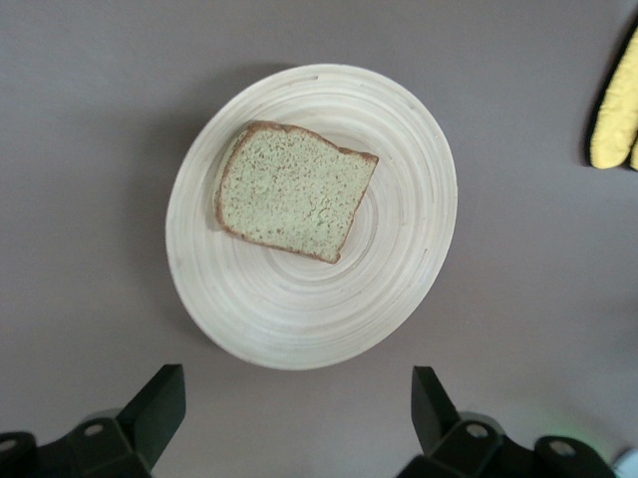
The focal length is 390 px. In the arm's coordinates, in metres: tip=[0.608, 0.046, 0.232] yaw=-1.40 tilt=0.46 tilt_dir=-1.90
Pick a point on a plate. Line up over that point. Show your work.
Plate: at (286, 311)
Where the gripper would land: (215, 248)
Error right in the image ≈ 0.068 m
Error up in the image ≈ -0.084 m
Image right, in the arm's axes = (cos(yaw), sin(yaw)) = (cos(-1.40), sin(-1.40)) = (0.170, -0.985)
Image up, in the arm's axes = (-sin(yaw), cos(yaw)) = (0.985, 0.170)
Move = error right * image right + error up * image up = 0.068 * (0.170, -0.985) + (-0.084) * (0.985, 0.170) = (-0.071, -0.081) m
Goal = tip + move = (0.608, 0.046) + (-0.071, -0.081) = (0.537, -0.035) m
Length of the move = sqrt((-0.071)^2 + (-0.081)^2) = 0.108 m
Lined up before moving (within 0.02 m)? 0.108 >= 0.02, so no
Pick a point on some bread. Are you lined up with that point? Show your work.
Bread: at (291, 189)
Where the gripper would land: (215, 248)
Error right in the image ≈ 0.069 m
Error up in the image ≈ 0.050 m
Image right, in the arm's axes = (cos(yaw), sin(yaw)) = (cos(-1.40), sin(-1.40)) = (0.170, -0.985)
Image up, in the arm's axes = (-sin(yaw), cos(yaw)) = (0.985, 0.170)
Move = error right * image right + error up * image up = 0.069 * (0.170, -0.985) + 0.050 * (0.985, 0.170) = (0.061, -0.059) m
Goal = tip + move = (0.608, 0.046) + (0.061, -0.059) = (0.669, -0.013) m
Length of the move = sqrt(0.061^2 + (-0.059)^2) = 0.085 m
Lined up (within 0.02 m)? 0.085 >= 0.02, so no
